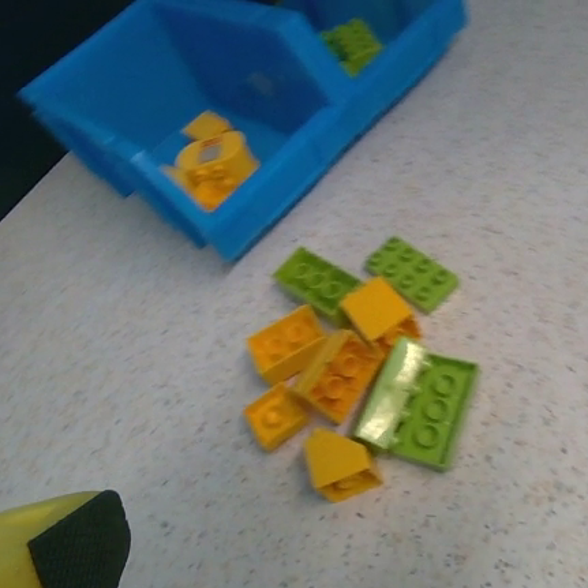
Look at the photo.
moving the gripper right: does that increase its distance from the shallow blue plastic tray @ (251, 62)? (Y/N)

Y.

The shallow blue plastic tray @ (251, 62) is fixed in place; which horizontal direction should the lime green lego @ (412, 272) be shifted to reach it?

Left.

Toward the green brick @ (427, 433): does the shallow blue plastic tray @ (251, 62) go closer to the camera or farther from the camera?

Closer.

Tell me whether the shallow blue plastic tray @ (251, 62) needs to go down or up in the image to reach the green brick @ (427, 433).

Down.

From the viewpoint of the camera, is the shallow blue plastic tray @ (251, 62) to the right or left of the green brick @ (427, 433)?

Left.

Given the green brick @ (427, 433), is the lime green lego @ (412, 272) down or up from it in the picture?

Up.

